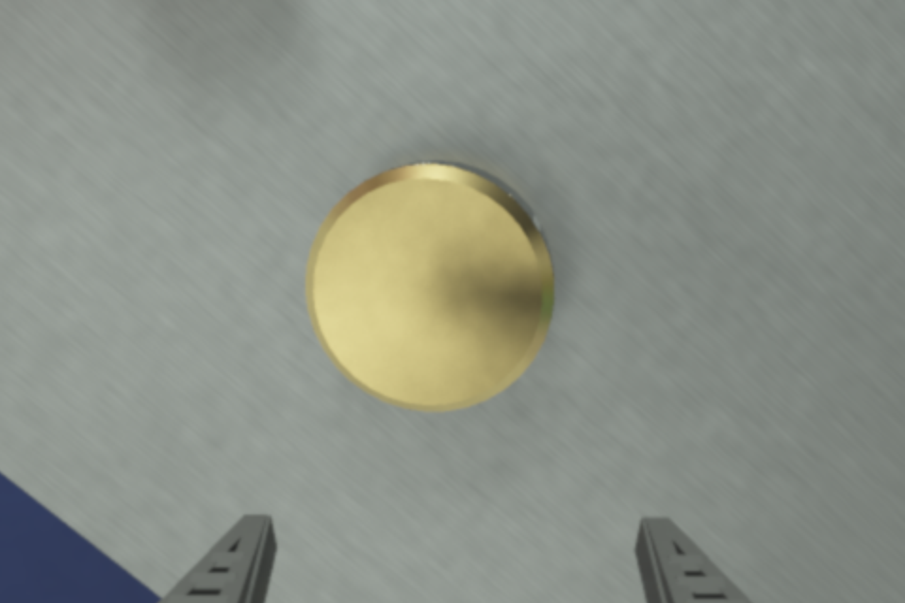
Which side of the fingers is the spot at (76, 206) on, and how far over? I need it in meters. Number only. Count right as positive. -0.146
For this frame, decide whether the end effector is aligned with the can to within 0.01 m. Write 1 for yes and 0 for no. 0
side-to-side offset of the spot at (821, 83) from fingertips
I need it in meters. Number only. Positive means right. +0.120
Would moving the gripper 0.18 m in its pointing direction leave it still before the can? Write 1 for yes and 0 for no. 0
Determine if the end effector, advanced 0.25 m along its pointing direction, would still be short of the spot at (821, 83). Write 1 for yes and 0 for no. 0
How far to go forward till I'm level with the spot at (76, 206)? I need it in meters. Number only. 0.184
